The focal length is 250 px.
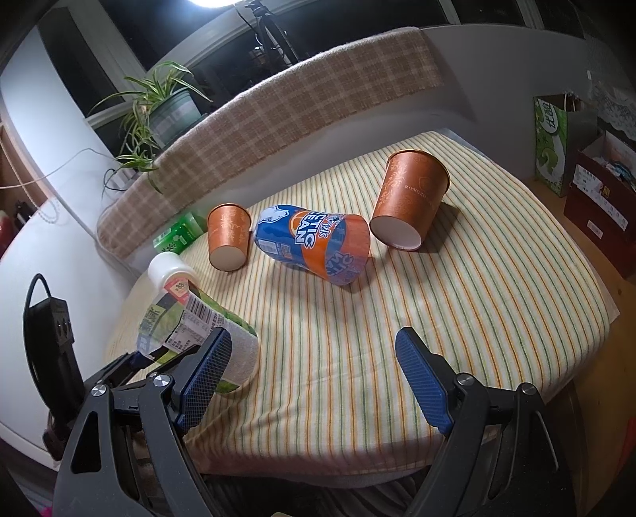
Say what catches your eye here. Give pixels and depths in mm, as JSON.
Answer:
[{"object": "striped cloth", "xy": [437, 302], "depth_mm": 178}, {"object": "plant", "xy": [159, 107], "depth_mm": 404}]

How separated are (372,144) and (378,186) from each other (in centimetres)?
16.3

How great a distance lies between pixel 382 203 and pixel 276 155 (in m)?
0.30

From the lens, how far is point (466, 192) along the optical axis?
23.2cm

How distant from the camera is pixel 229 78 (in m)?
0.86

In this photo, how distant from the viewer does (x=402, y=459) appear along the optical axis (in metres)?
0.12

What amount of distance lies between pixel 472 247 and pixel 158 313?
0.902 feet

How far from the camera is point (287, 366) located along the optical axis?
0.674 ft

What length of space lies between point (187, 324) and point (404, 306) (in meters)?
0.17

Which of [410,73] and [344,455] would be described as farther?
[410,73]

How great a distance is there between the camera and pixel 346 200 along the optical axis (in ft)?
1.07

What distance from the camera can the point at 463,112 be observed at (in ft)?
1.19

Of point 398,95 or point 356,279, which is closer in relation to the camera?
point 356,279

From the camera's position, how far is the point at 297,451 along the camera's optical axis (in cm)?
15.0

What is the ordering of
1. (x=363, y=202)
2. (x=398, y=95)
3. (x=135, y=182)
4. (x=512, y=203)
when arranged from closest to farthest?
(x=512, y=203)
(x=363, y=202)
(x=398, y=95)
(x=135, y=182)

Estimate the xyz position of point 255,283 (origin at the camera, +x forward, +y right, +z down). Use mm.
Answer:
(300, -71, 24)

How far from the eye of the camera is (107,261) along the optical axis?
1.768ft

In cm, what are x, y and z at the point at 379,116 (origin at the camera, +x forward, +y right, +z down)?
(38.0, 12.2, -27.3)
